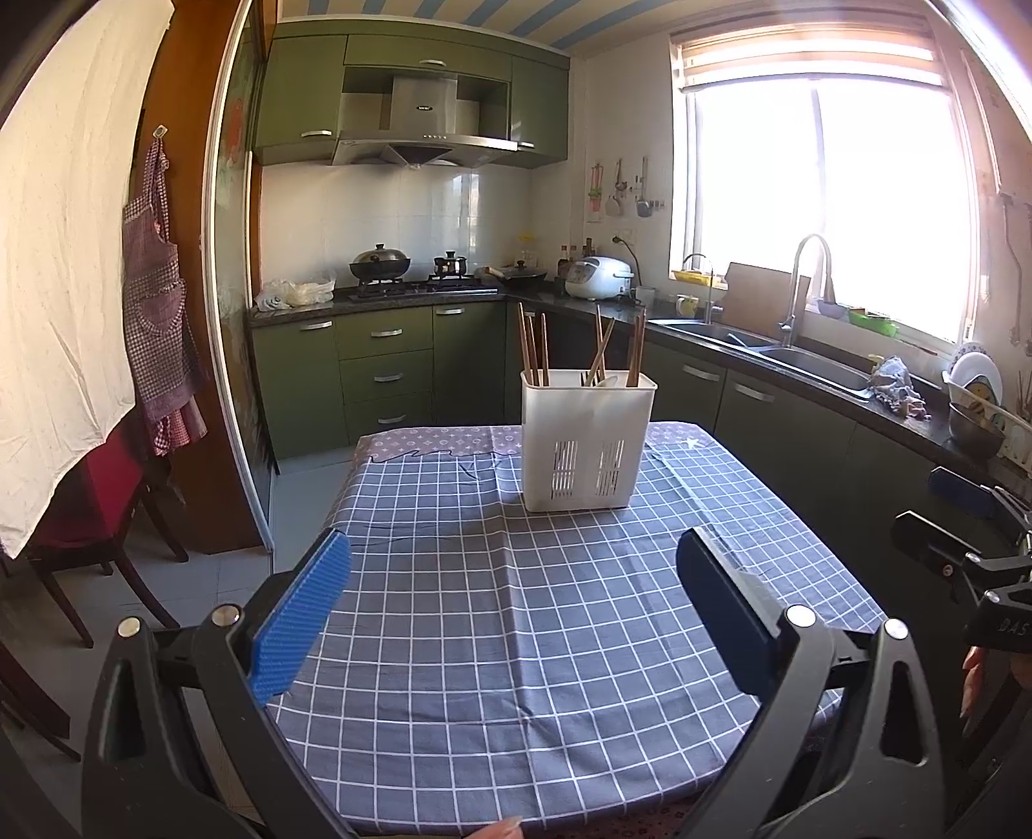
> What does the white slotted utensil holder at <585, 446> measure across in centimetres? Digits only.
13.8
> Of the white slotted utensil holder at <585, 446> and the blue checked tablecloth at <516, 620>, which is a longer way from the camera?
white slotted utensil holder
